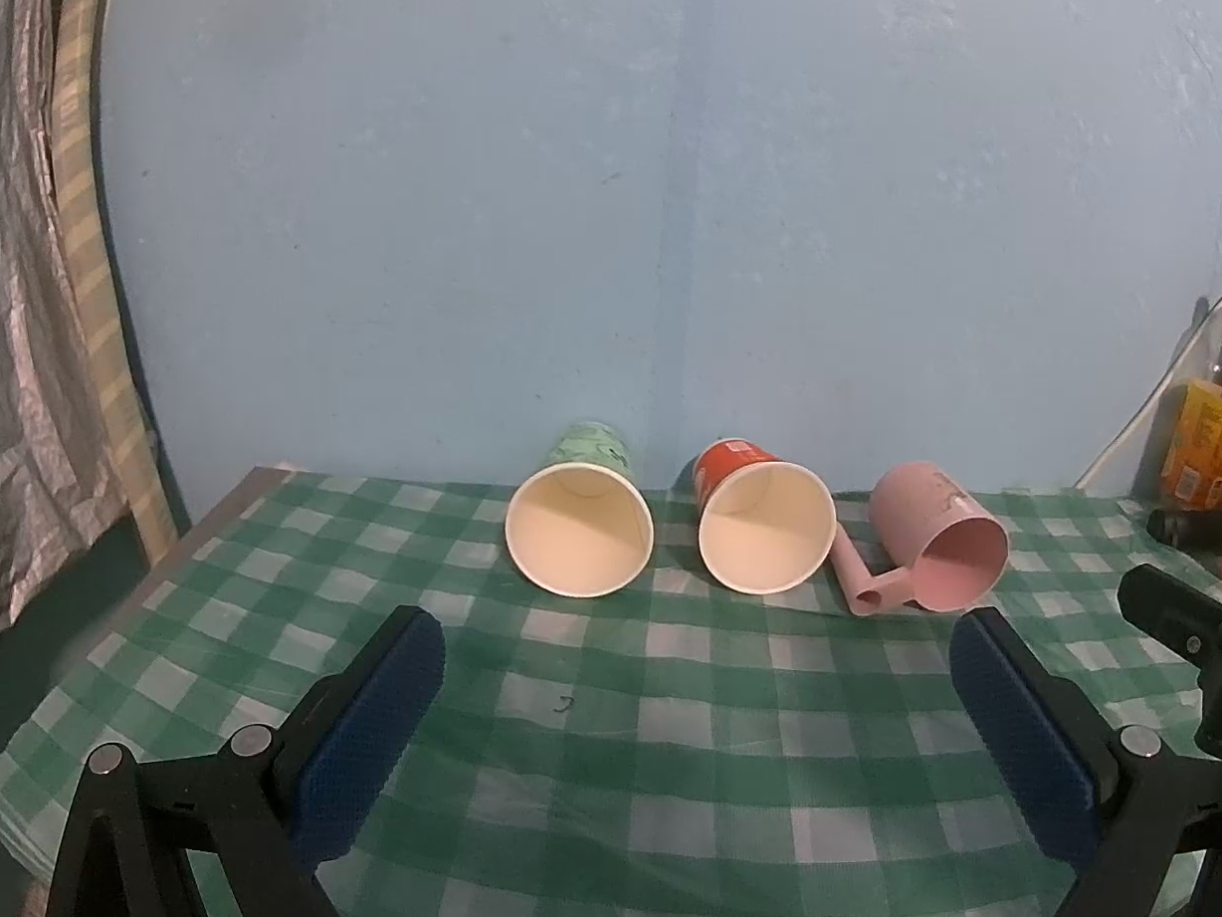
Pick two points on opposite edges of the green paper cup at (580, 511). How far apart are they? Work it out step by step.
Actual size ≈ 8.7 cm
Edges: (535, 474), (644, 565)
Apparent size = sqrt((644 - 535)^2 + (565 - 474)^2) = 142 px
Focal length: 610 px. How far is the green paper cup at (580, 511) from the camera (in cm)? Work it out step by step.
Depth = focal length * actual size / apparent size = 610 * 8.7 / 142 = 37.4 cm
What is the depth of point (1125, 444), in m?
0.54
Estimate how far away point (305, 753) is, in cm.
6.0
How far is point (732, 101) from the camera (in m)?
0.39
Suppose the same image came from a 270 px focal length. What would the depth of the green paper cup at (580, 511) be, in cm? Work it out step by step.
Depth = focal length * actual size / apparent size = 270 * 8.7 / 142 = 16.5 cm
